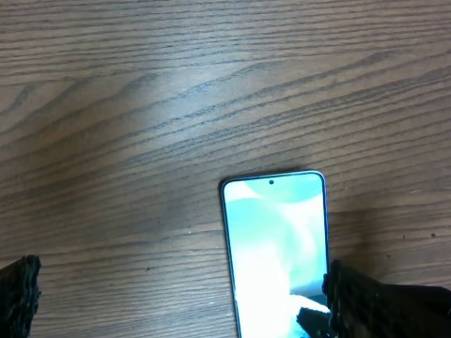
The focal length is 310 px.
Compared with the jaws, the phone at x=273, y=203 is off to the right.
Counting only the direction the gripper points, the phone is ahead of the jaw tips by 132 mm.
